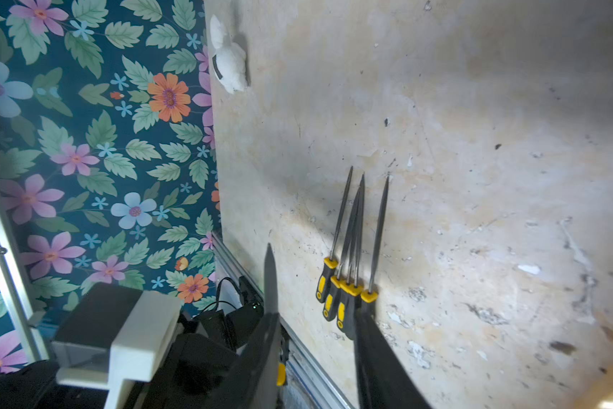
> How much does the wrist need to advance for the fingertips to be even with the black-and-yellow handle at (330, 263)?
16.0 centimetres
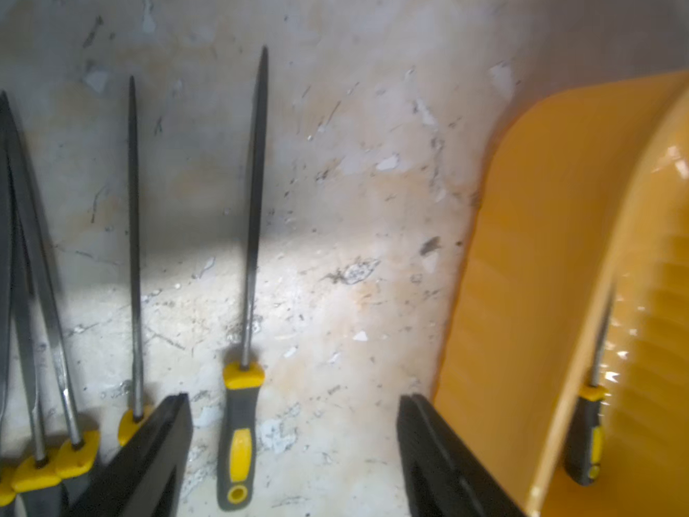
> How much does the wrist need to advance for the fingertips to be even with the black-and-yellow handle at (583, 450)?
6.1 centimetres
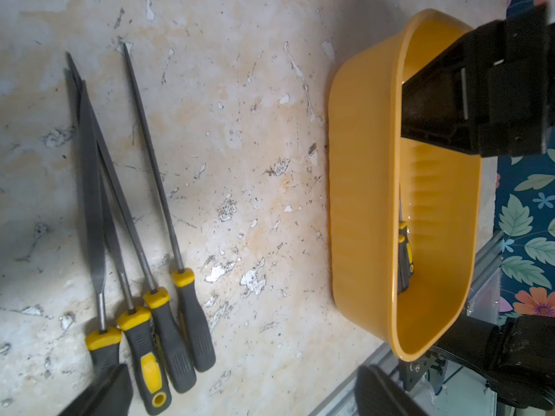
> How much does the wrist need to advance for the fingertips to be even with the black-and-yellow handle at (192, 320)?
6.1 centimetres
